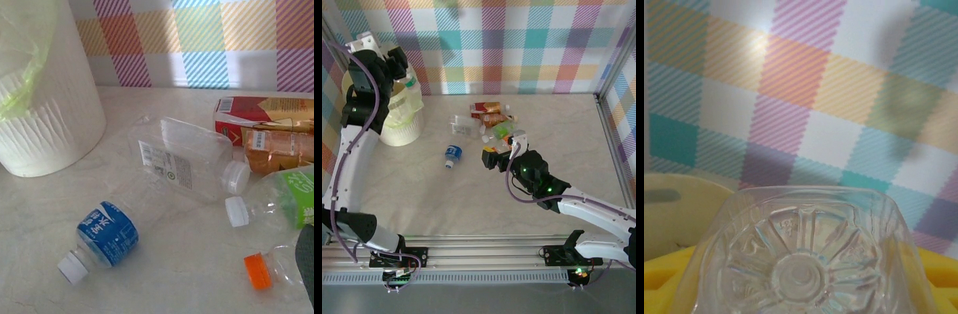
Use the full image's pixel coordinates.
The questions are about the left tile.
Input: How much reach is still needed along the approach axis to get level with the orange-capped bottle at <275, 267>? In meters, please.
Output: Estimated 0.13 m.
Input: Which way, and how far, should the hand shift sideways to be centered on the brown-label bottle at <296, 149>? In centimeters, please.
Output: My estimate is 18 cm to the right.
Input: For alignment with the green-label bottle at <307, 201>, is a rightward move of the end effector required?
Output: Yes.
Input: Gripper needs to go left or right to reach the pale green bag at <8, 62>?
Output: From what I can see, left.
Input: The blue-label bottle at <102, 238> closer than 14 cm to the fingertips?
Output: No.
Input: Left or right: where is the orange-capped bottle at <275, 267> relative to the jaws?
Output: Confirmed: right.
